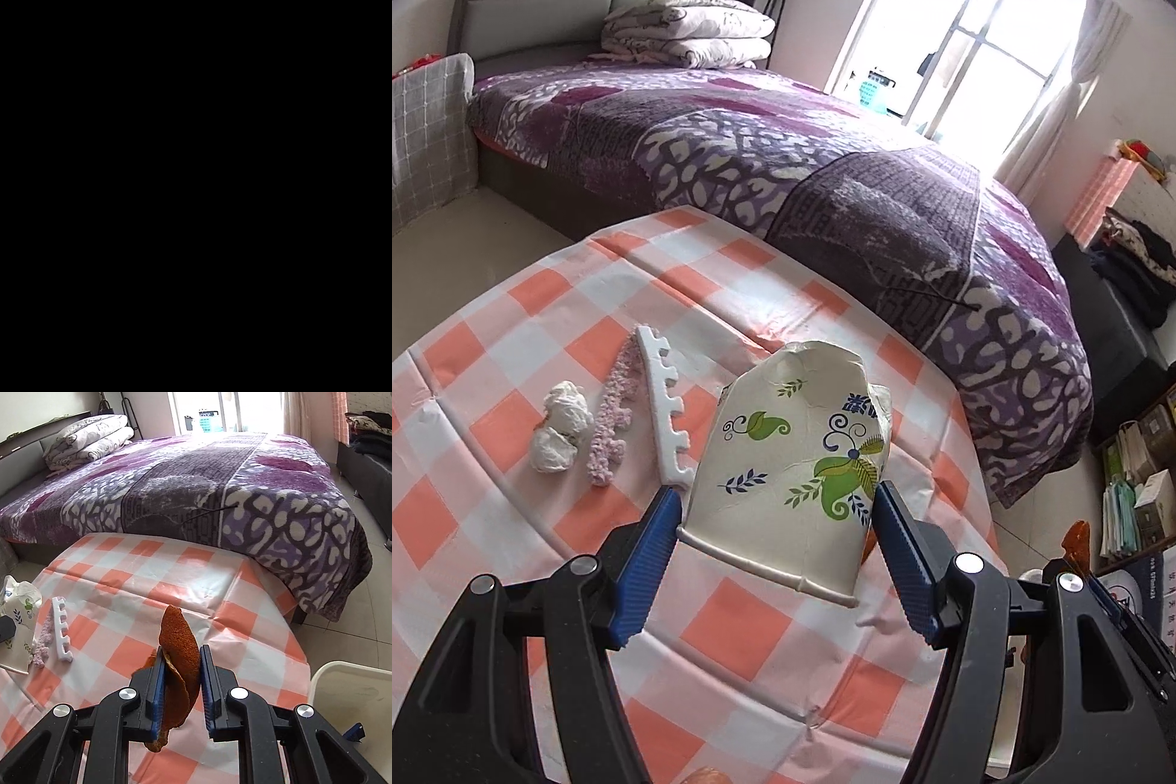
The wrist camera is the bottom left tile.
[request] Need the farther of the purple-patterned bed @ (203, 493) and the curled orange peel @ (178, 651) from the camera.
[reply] the purple-patterned bed
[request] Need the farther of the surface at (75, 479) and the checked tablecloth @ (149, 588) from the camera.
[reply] the surface at (75, 479)
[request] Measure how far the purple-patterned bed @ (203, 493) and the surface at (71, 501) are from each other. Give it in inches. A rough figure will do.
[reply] 18 in
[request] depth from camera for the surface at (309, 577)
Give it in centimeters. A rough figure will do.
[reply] 38 cm
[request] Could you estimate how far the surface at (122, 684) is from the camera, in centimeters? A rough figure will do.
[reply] 25 cm
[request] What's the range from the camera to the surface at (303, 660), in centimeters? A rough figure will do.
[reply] 27 cm
